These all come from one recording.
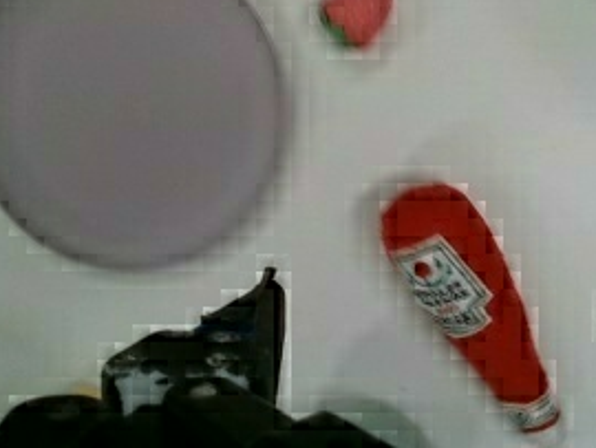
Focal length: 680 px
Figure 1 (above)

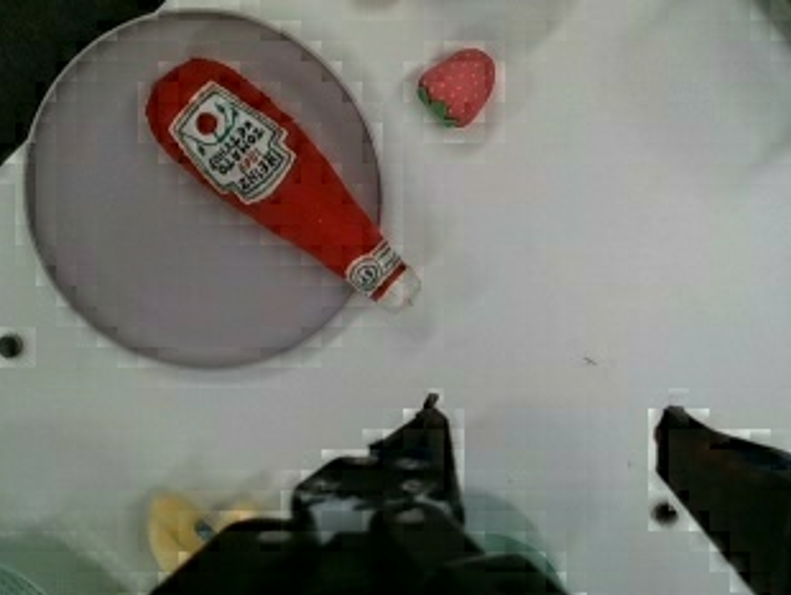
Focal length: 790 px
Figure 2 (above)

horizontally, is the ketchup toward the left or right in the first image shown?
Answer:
right
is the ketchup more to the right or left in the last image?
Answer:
left
